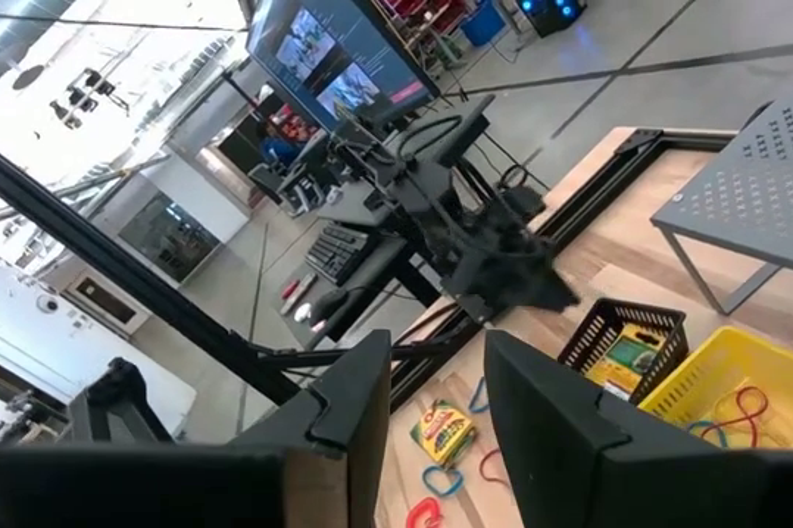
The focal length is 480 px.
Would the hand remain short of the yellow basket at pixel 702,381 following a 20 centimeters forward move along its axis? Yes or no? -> yes
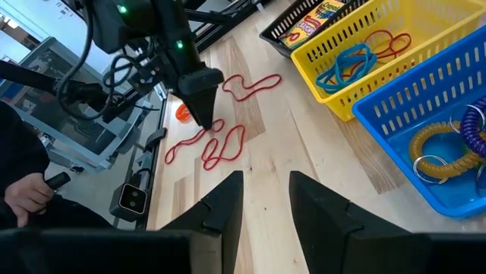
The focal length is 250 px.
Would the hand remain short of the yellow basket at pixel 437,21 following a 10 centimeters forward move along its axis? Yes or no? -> yes
